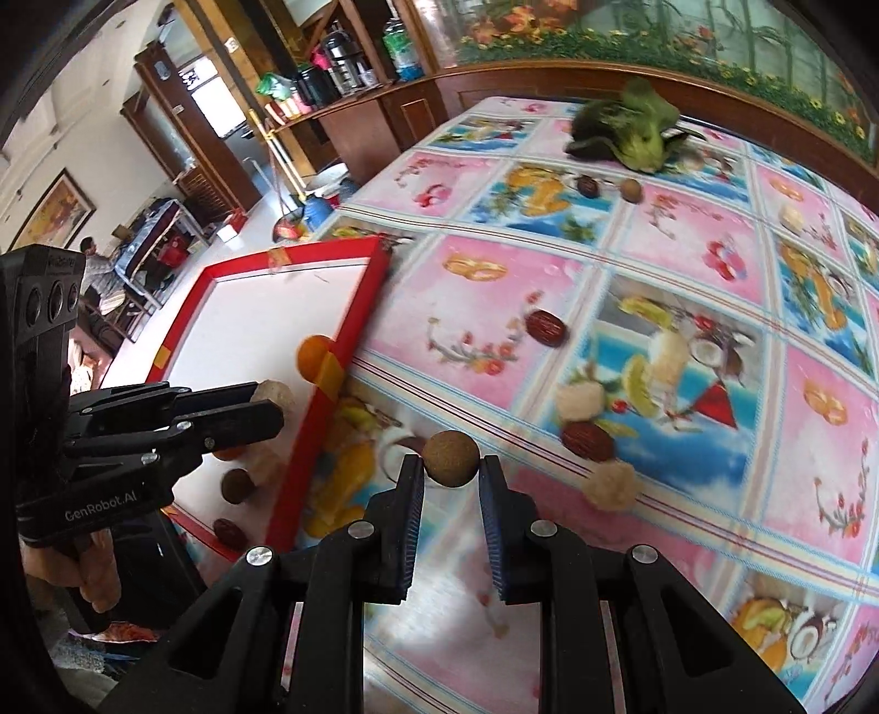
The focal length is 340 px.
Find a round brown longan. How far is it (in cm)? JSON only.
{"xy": [451, 459], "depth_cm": 11.3}
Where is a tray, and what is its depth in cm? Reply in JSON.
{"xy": [308, 250], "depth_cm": 28.2}
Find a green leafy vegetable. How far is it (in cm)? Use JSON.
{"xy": [632, 135], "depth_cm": 22.8}
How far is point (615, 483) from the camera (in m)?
0.138
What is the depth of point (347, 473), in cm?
19.6
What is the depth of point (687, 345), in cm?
17.2
